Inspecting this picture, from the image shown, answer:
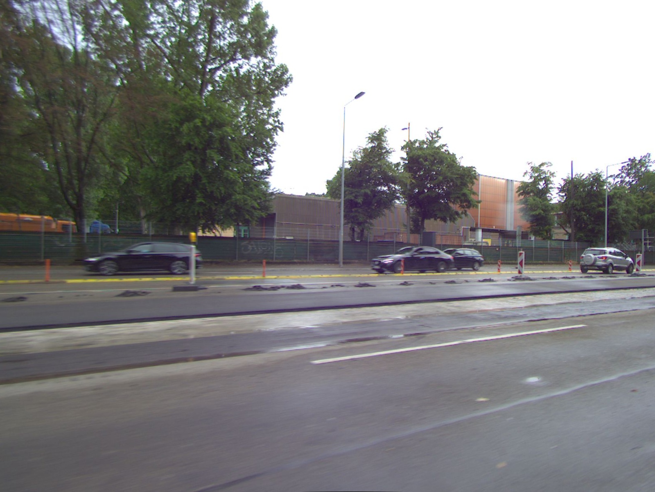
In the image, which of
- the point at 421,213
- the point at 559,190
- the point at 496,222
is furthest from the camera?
the point at 496,222

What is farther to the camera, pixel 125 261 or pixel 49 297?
pixel 125 261

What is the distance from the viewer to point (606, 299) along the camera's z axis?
1113 centimetres

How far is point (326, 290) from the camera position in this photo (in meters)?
11.2

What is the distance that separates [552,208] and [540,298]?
3669 cm

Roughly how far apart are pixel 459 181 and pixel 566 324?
2732 centimetres

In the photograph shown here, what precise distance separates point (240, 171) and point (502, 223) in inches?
2154

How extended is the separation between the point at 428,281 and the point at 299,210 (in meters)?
36.8

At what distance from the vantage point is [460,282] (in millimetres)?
13936

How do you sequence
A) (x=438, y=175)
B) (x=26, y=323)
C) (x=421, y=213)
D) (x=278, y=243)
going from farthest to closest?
1. (x=421, y=213)
2. (x=438, y=175)
3. (x=278, y=243)
4. (x=26, y=323)

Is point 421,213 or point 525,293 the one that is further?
point 421,213

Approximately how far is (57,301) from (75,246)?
1602 centimetres

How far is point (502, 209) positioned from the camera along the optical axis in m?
66.9

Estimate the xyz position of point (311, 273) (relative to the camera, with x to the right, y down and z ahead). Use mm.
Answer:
(-671, 1146, 17444)

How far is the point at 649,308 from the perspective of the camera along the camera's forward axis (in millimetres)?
9259

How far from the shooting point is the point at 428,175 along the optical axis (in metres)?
32.2

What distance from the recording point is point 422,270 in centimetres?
2049

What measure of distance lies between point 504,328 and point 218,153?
21.8m

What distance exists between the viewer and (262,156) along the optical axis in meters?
27.0

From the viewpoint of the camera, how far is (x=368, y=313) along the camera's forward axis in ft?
28.2

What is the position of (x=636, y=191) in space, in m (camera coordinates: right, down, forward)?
(41.03, -6.90, 50.85)

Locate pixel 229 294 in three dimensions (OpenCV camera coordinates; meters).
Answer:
(-2.43, 1.15, 10.23)

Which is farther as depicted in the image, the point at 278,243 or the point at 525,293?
the point at 278,243
